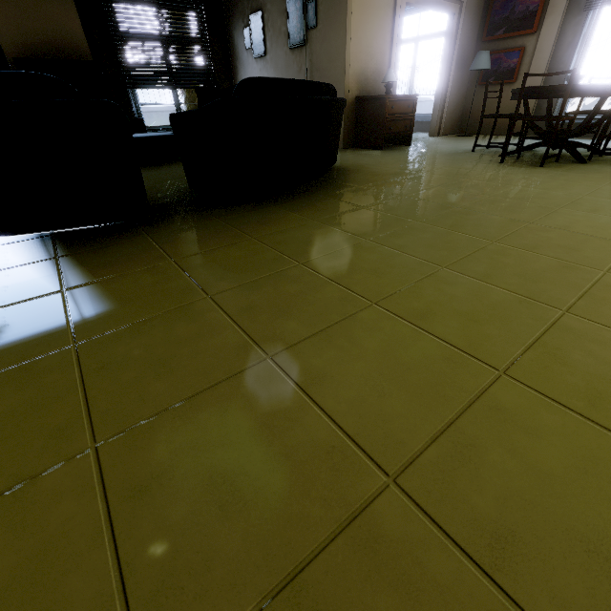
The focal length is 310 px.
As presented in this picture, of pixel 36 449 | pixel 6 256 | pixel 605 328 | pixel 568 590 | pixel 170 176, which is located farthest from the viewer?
pixel 170 176

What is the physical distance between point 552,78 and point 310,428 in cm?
841

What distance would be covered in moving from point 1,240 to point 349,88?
5330mm

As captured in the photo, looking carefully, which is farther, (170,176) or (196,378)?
(170,176)

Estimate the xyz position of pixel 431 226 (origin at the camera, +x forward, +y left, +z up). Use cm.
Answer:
(199, -82, 51)

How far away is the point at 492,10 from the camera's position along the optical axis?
6203 mm

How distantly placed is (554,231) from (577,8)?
6725 mm

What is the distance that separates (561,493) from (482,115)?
547cm

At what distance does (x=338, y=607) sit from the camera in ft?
1.62

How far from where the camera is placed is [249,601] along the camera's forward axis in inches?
19.8

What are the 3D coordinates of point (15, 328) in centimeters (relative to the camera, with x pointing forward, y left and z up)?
(118, 112, -9)

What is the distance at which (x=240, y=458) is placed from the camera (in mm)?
710

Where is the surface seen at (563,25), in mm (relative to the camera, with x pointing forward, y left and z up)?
(5531, -4676, 5073)

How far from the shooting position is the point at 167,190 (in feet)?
10.4

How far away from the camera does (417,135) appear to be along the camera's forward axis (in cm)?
762

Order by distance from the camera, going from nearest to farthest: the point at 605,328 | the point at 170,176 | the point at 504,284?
1. the point at 605,328
2. the point at 504,284
3. the point at 170,176

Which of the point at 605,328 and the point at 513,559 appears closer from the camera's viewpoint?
the point at 513,559

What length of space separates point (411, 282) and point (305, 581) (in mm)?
1143

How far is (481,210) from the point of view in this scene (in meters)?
2.24

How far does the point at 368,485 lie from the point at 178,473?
0.42 meters

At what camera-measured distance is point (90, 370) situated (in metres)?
0.97

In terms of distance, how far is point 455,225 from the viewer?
1988 mm

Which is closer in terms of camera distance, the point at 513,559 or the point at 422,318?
the point at 513,559
